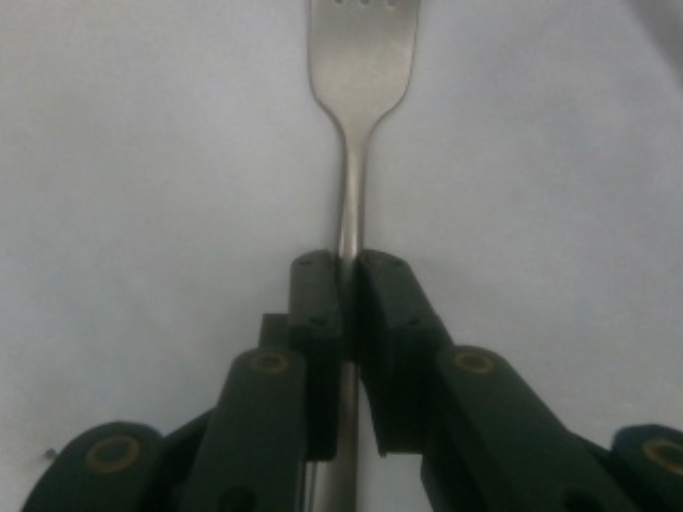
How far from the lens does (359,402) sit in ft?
0.308

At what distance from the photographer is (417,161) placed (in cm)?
11.0

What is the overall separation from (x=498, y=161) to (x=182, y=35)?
0.079 meters

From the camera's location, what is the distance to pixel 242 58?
0.346ft

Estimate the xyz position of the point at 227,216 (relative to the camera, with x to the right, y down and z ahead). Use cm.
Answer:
(-2.7, -0.9, 10.8)

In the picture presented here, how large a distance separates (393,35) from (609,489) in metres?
0.086

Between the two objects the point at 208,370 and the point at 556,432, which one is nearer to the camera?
the point at 556,432

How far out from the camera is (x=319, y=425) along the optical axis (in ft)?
0.234

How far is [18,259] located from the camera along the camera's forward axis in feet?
0.348

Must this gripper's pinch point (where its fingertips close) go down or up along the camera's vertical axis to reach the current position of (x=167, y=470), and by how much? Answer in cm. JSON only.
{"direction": "down", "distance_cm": 1.9}

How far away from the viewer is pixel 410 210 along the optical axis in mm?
110

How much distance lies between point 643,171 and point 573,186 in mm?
16

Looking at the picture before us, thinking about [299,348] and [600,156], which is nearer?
[299,348]

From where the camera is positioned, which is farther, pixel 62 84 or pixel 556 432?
pixel 62 84

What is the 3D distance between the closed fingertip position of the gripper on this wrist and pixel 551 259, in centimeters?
5.0

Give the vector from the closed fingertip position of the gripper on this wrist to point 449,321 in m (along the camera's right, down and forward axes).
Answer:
(0.026, 0.009, 0.000)

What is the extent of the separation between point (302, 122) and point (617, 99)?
0.238 feet

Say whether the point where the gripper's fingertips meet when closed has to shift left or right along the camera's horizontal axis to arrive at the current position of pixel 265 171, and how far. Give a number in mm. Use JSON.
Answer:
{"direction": "left", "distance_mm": 18}

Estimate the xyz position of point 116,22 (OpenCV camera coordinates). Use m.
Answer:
(-0.052, -0.054, 0.103)

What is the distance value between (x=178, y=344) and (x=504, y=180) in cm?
8.7

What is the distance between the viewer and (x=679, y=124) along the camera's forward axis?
112 millimetres

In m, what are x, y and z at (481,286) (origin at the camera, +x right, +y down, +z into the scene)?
(0.033, 0.007, 0.113)

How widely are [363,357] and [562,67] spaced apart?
81 mm

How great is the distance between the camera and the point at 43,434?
110 millimetres

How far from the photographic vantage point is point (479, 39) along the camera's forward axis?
4.25 inches
